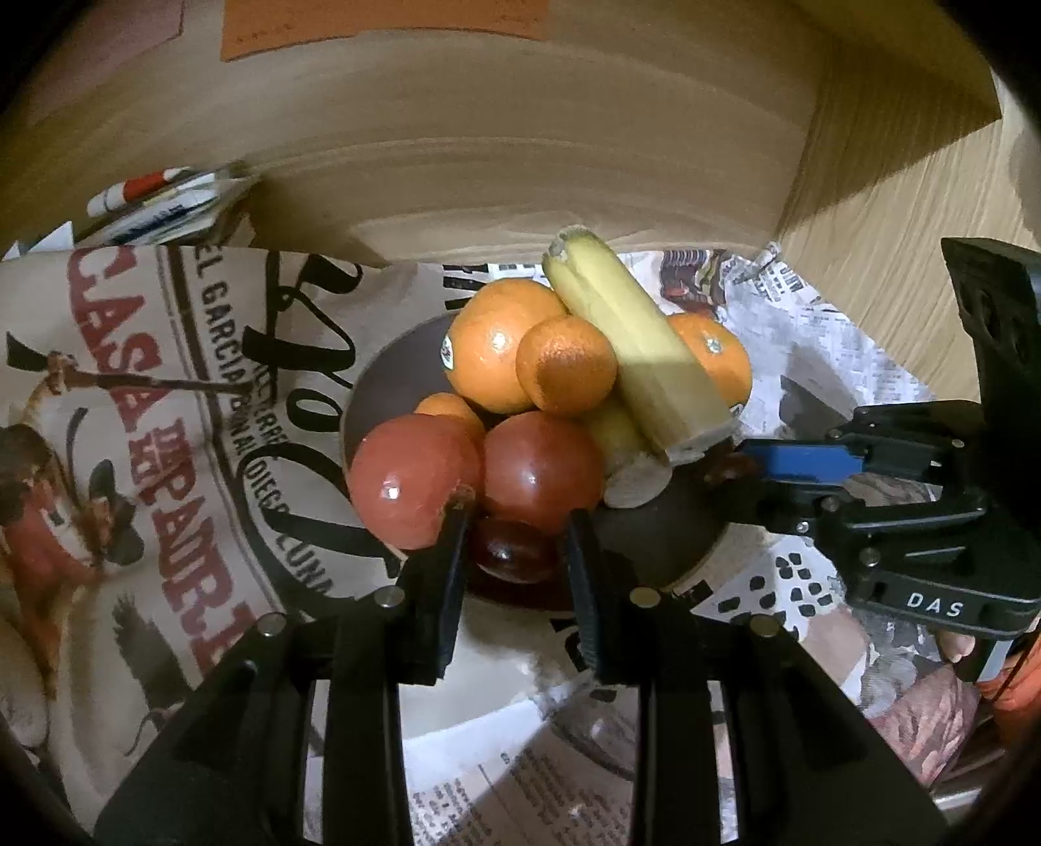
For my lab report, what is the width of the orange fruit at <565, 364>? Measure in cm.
3.6 centimeters
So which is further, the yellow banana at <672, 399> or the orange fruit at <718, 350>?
the orange fruit
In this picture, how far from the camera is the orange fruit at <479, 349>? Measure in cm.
16.8 centimeters
